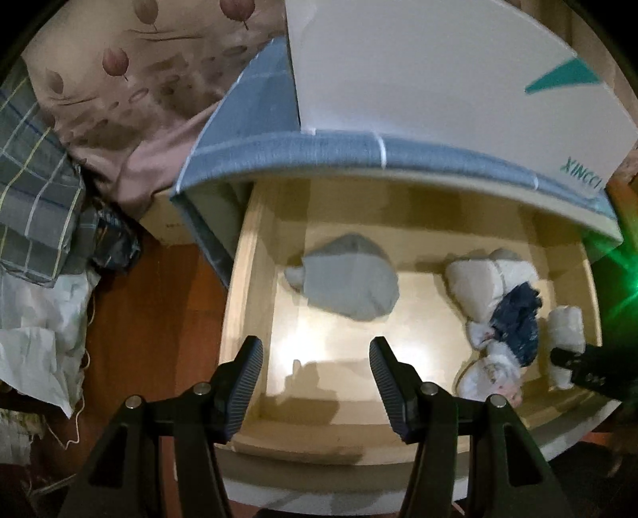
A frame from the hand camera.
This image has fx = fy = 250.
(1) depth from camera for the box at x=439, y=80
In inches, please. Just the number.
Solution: 3.4
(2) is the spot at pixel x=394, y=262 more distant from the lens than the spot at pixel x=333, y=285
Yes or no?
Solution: Yes
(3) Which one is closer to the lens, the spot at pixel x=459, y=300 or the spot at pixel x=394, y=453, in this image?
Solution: spot at pixel x=394, y=453
